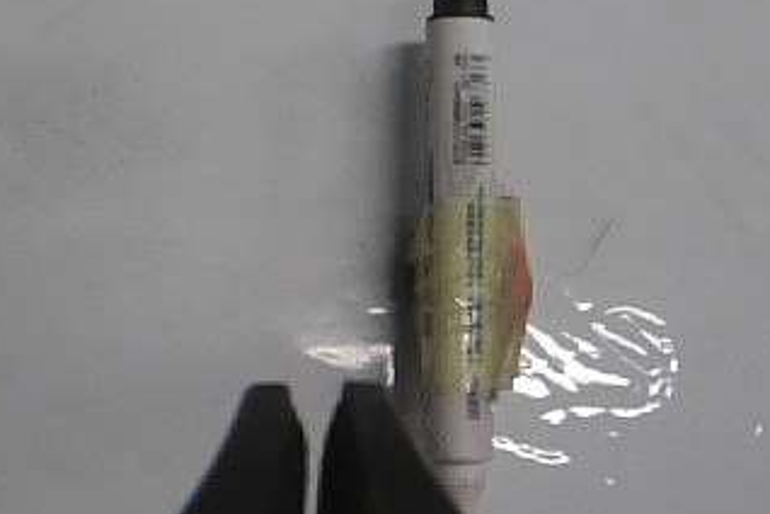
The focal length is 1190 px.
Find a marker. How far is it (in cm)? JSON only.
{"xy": [470, 258], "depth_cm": 26.2}
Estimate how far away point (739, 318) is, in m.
0.297
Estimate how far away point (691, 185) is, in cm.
29.9
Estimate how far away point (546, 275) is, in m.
0.293
